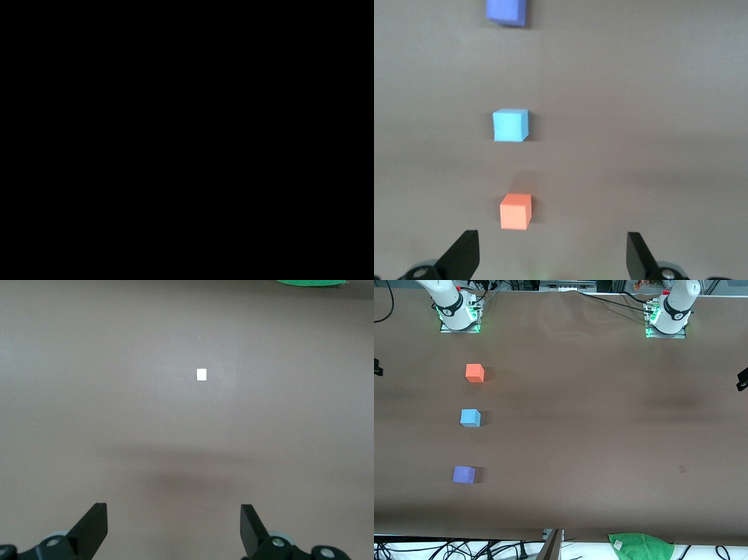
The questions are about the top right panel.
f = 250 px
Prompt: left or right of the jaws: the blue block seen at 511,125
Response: Left

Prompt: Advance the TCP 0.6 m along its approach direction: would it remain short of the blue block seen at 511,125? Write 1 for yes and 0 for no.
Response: 0

